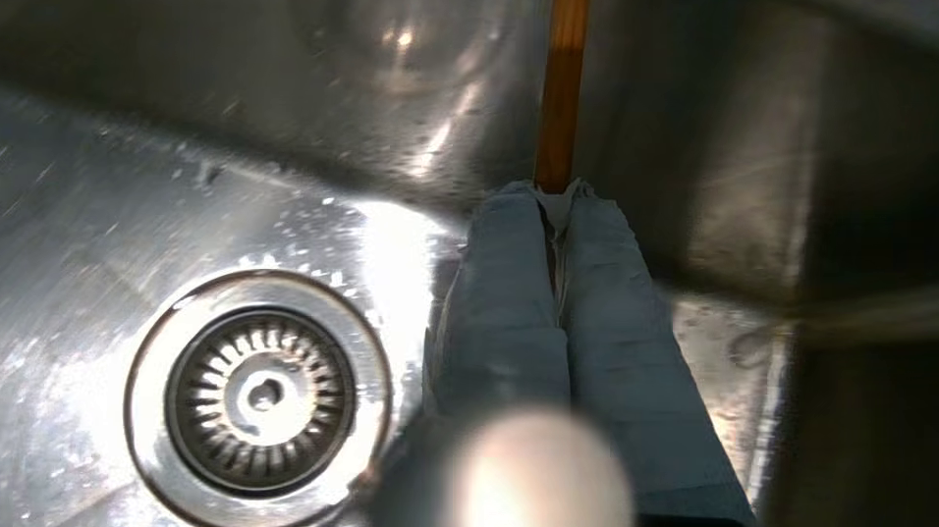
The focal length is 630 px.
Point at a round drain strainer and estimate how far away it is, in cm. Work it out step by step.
Pixel: (259, 400)
Edge pixels: (194, 468), (327, 335)
Size in the image = √((327 − 194)² + (468 − 335)²) = 188 px
Physical size ≈ 8.3 cm
Distance = focal length × physical size / size in the image = 630 × 8.3 / 188 = 27.8 cm
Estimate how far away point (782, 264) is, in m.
0.279
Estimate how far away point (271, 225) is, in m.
0.300
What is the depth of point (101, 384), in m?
0.283
